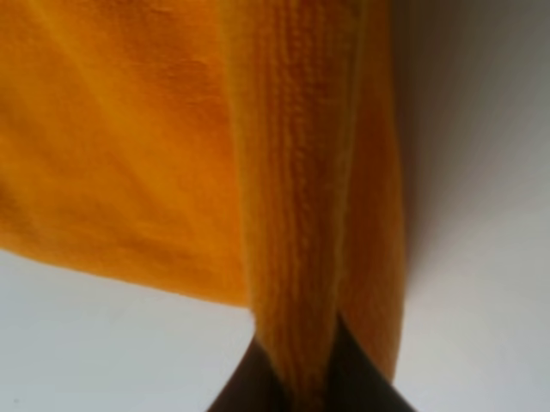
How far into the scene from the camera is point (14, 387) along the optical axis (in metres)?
0.352

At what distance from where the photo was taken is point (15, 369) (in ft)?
1.136

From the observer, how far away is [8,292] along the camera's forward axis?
328mm

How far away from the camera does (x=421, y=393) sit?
0.235 metres

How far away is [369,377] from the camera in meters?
0.091

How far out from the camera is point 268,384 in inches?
3.52
